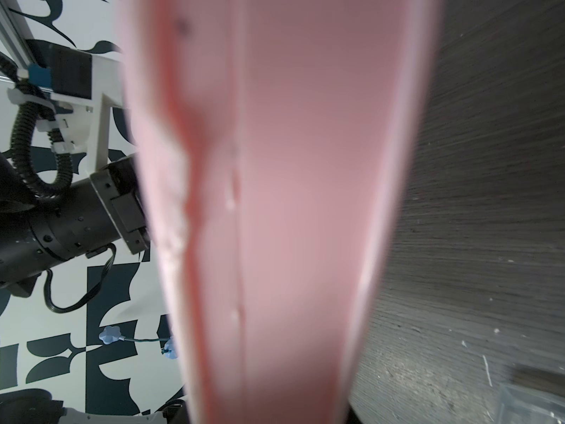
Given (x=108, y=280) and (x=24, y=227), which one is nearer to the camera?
(x=24, y=227)

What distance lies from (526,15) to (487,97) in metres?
0.040

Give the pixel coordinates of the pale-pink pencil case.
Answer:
(290, 220)

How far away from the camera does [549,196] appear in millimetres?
133

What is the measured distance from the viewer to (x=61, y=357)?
1.909ft

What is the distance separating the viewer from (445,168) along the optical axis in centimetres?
17.5

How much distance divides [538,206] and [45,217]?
0.326 metres

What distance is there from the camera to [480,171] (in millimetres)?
158

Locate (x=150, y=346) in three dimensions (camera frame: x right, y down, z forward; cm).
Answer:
(-39.6, 37.4, 69.2)

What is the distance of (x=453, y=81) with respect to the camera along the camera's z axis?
17.0 cm

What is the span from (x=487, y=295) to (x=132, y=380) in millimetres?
194

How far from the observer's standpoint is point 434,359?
179mm

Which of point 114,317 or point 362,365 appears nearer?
point 362,365

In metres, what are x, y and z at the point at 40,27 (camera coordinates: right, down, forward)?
(-0.509, -0.362, 0.476)

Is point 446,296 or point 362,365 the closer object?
point 446,296

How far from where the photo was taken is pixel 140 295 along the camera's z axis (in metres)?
0.681

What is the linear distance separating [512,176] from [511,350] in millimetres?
95

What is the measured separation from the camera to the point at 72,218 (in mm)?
180
